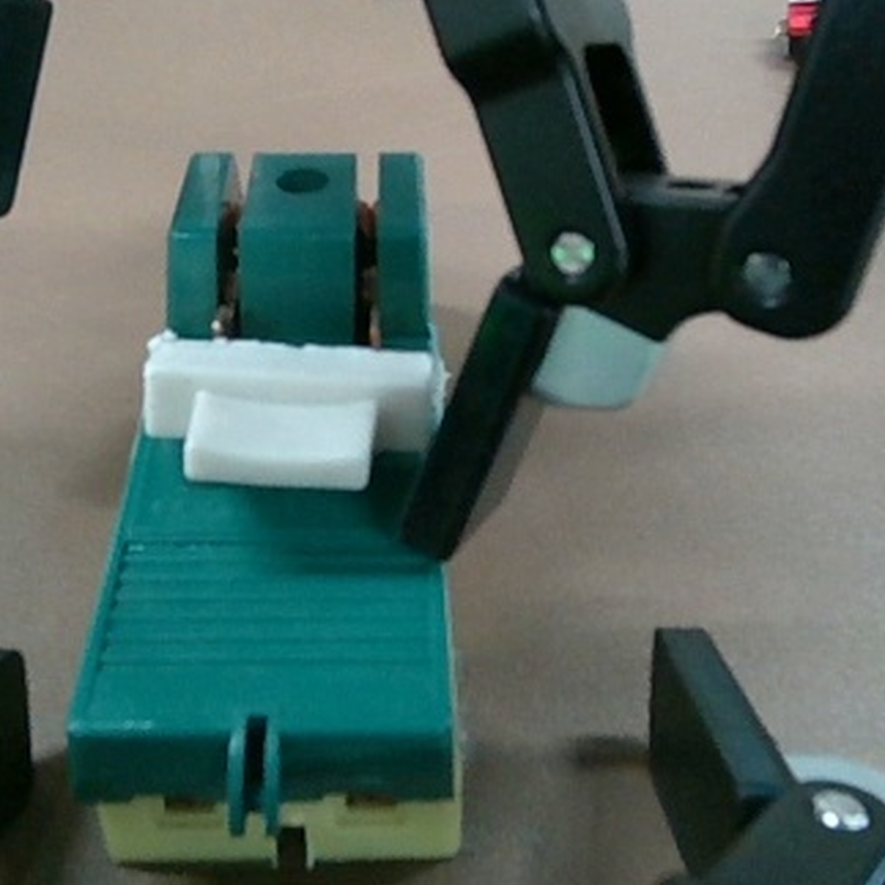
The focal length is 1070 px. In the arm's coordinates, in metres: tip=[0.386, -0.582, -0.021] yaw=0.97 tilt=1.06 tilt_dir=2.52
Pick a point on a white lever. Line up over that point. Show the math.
White lever: at (291, 415)
Going straight down, the gripper lands at: (333, 690)
Error right in the image ~ -0.005 m
Error up in the image ~ 0.002 m
Image right, in the arm's axes = (cos(yaw), sin(yaw)) = (cos(0.97), sin(0.97)) = (0.565, 0.825)
Image up, in the arm's axes = (-sin(yaw), cos(yaw)) = (-0.825, 0.565)
Move = error right * image right + error up * image up = -0.005 * (0.565, 0.825) + 0.002 * (-0.825, 0.565) = (-0.004, -0.003) m
Target = tip + move = (0.386, -0.582) + (-0.004, -0.003) = (0.382, -0.585) m
Distance to move = sqrt((-0.004)**2 + (-0.003)**2) = 0.005 m
Already lined up (within 0.02 m)? 0.005 < 0.02, so yes
